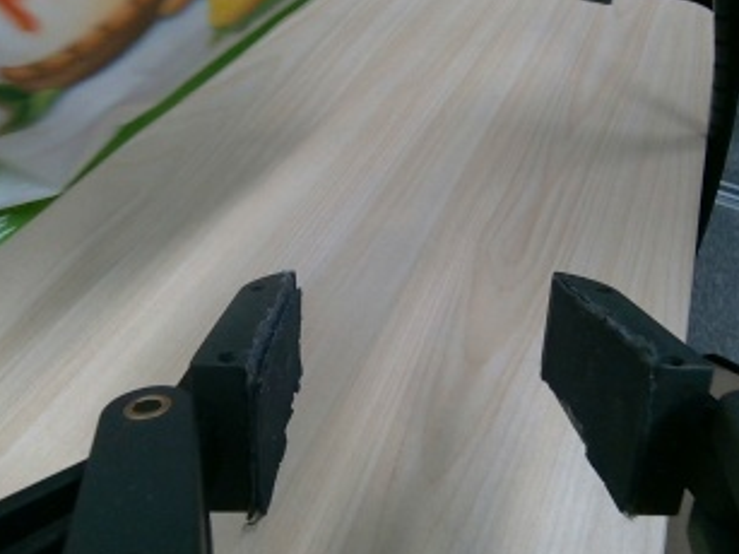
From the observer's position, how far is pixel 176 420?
66 millimetres

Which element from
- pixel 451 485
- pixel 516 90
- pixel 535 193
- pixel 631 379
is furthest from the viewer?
pixel 516 90

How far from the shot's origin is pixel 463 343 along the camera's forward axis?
0.19 m

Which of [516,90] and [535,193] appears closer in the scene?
[535,193]

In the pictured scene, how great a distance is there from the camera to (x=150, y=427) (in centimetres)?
6.4

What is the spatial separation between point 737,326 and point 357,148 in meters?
0.95

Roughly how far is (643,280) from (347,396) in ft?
0.42

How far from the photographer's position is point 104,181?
235 millimetres

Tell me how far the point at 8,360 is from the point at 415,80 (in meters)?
0.23

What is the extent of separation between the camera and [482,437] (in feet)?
0.55

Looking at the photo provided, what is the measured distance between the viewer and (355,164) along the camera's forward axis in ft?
0.81

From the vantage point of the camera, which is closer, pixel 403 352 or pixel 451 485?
pixel 451 485

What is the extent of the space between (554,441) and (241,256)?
134 millimetres

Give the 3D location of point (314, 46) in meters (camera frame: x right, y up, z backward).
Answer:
(-0.033, 0.137, -0.311)

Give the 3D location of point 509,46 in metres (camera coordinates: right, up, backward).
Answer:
(0.086, 0.141, -0.318)

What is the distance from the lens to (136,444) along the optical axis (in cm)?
6.1

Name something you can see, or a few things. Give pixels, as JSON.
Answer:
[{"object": "bag", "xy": [1, 97]}]

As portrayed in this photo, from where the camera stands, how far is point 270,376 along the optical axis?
80 mm
